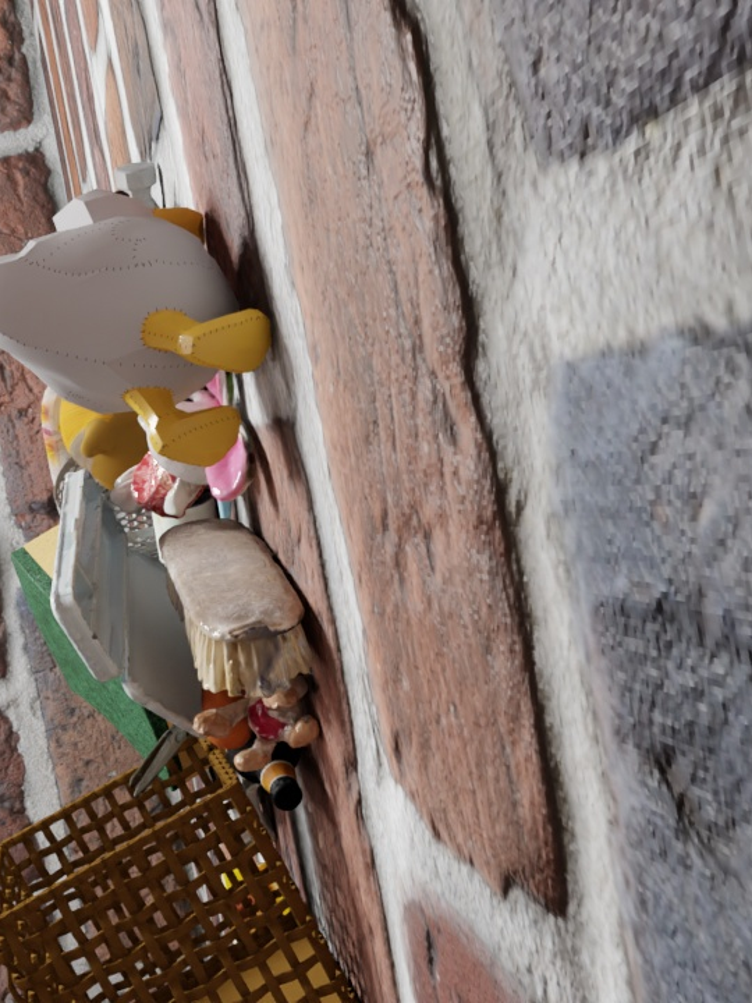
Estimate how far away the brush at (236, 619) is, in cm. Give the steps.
Opposite edges: (212, 517), (268, 696)
Real size across the line of sight ≈ 14.1 cm
Apparent size = √((268 - 212)² + (696 - 517)²) = 188 px
Focal length ≈ 1280 px
Depth = focal length × real size / apparent size = 1280 × 14.1 / 188 = 96.0 cm
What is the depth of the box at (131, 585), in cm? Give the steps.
Opposite edges: (60, 483), (199, 709)
Real size across the line of sight ≈ 22.0 cm
Apparent size = √((199 - 60)² + (709 - 483)²) = 265 px
Depth = focal length × real size / apparent size = 1280 × 22.0 / 265 = 106.3 cm
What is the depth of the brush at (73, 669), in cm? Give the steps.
Opposite edges: (26, 546), (147, 757)
Real size across the line of sight ≈ 24.3 cm
Apparent size = √((147 - 26)² + (757 - 546)²) = 243 px
Depth = focal length × real size / apparent size = 1280 × 24.3 / 243 = 128.0 cm
